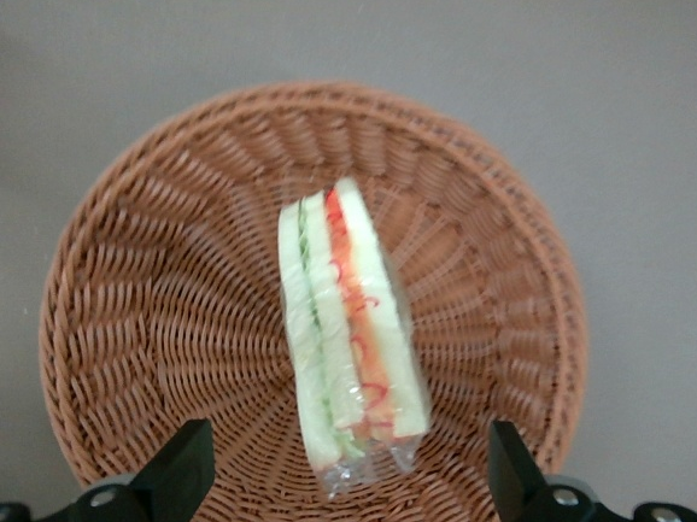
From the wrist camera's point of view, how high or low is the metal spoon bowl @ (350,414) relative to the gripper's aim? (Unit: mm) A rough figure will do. No metal spoon bowl in view.
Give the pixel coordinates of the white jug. No white jug in this image.
